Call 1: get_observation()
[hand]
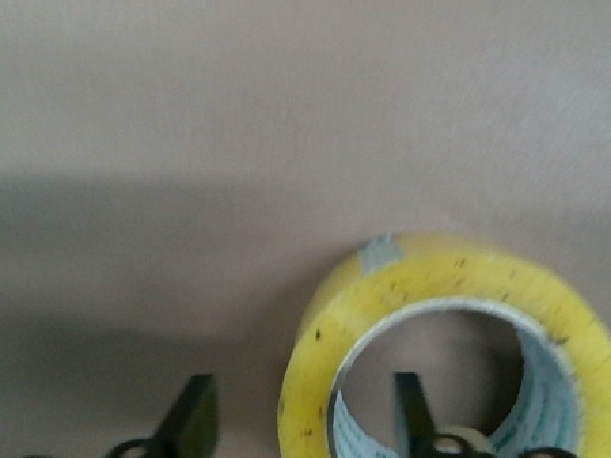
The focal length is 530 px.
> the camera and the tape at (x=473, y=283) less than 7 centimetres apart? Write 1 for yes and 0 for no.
0
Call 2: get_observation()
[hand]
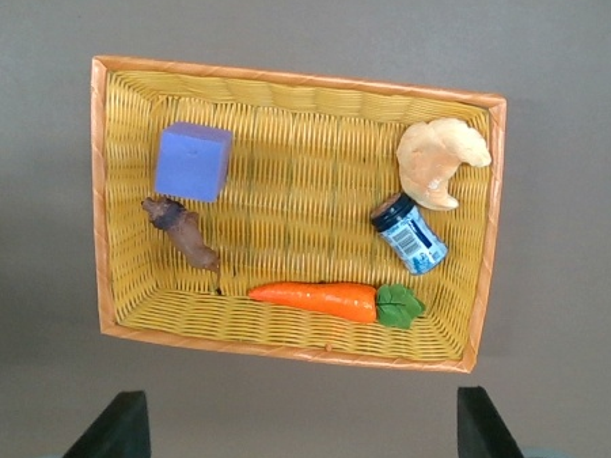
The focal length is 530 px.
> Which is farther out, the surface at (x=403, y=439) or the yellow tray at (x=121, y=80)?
surface at (x=403, y=439)
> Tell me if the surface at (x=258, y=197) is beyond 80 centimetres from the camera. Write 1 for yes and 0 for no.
0
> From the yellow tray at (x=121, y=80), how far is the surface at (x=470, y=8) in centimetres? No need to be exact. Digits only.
36
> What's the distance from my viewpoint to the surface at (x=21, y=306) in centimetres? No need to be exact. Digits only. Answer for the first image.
22
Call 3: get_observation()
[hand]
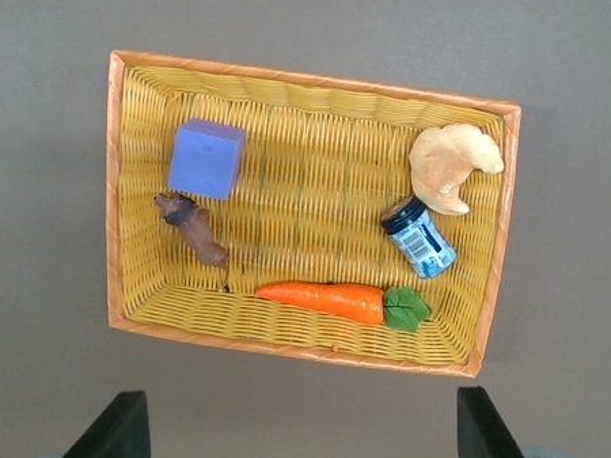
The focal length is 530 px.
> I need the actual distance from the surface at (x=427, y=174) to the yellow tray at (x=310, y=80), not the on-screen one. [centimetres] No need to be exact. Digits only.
15
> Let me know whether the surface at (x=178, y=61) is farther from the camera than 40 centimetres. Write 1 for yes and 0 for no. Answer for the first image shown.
0
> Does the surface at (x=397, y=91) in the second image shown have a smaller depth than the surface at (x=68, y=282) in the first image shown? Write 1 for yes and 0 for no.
0
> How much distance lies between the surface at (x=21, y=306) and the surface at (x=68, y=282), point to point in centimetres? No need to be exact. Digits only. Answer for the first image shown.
2
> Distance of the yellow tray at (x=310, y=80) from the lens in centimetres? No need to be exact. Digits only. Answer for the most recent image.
49
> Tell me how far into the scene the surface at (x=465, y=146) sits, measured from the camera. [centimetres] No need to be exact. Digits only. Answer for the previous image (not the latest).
49
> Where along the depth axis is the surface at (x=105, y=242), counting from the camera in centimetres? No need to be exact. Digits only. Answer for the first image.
21
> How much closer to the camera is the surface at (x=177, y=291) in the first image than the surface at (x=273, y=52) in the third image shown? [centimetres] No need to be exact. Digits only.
34
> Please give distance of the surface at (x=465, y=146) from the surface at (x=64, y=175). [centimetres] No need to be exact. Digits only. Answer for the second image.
43
